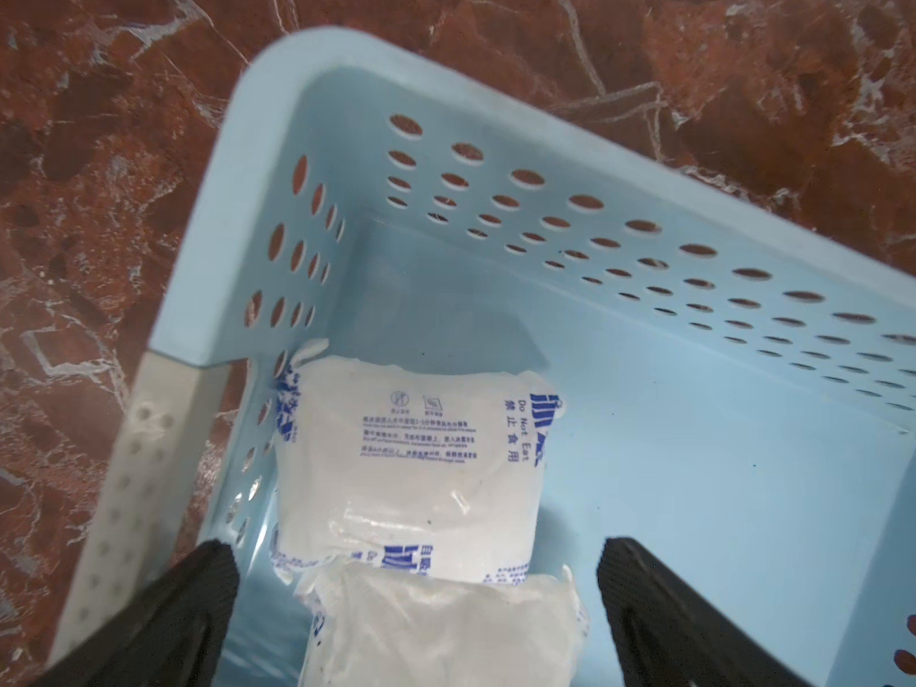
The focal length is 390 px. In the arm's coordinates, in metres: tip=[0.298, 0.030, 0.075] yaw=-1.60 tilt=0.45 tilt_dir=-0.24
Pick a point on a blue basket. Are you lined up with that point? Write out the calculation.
Blue basket: pixel (755, 366)
Where the gripper would land: (408, 510)
Gap right in the image ≈ 0.150 m
Gap up in the image ≈ 0.038 m
Image right, in the arm's axes = (cos(yaw), sin(yaw)) = (cos(-1.60), sin(-1.60)) = (-0.029, -1.000)
Image up, in the arm's axes = (-sin(yaw), cos(yaw)) = (1.000, -0.029)
Move = gap right × image right + gap up × image up = 0.150 × (-0.029, -1.000) + 0.038 × (1.000, -0.029) = (0.034, -0.151) m
New position = tip + move = (0.298, 0.030) + (0.034, -0.151) = (0.332, -0.121) m
Distance to move = √(0.034² + (-0.151)²) = 0.155 m
Lined up (within 0.02 m)? 0.155 ≥ 0.02, so no
